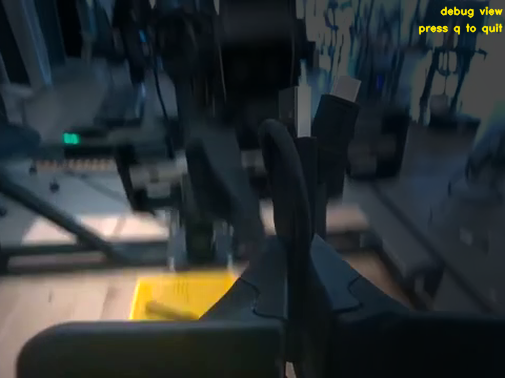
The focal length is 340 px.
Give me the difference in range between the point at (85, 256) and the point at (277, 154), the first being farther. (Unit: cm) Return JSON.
{"answer_cm": 54.1}

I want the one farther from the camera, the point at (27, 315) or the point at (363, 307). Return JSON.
{"answer": "point at (27, 315)"}

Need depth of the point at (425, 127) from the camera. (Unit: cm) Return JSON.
{"answer_cm": 430.4}

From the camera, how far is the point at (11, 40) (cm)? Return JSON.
{"answer_cm": 396.0}

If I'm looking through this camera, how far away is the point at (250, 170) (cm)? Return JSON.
{"answer_cm": 21.2}

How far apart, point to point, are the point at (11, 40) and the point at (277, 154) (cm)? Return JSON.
{"answer_cm": 507.3}

